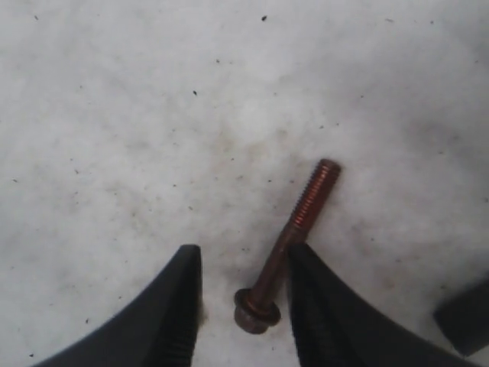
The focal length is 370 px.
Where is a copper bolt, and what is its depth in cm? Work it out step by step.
Position in the image: (297, 226)
Endpoints: (247, 331), (315, 166)
Apparent span = √((315 − 247)² + (331 − 166)²) = 178 px
True span ≈ 7.1 cm
Depth = focal length × true span ÷ apparent span = 370 × 7.1 ÷ 178 = 14.8 cm
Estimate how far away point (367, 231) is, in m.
0.148
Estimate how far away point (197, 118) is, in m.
0.148
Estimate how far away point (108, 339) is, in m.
0.068
